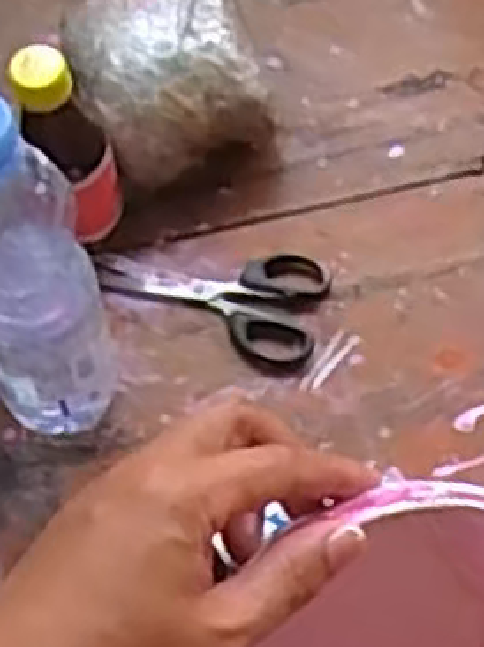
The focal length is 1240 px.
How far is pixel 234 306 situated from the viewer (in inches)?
28.74

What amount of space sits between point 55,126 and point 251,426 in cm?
31.3

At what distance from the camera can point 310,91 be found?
0.805 meters

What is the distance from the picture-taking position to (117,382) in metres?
0.698

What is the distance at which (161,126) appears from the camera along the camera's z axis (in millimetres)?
723

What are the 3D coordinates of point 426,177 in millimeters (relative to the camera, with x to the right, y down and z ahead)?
(114, -89, 775)

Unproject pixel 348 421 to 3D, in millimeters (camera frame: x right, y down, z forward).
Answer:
(60, 56, 696)

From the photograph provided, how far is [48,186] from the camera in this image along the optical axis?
1.789 ft

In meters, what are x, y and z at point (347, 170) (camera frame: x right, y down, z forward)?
(0.065, -0.093, 0.780)

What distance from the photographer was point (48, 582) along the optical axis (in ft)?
1.167

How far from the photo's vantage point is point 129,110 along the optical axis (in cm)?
72.1

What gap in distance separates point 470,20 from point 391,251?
17.8 centimetres

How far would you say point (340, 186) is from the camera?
77.5 cm

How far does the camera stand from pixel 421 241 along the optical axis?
2.460 feet
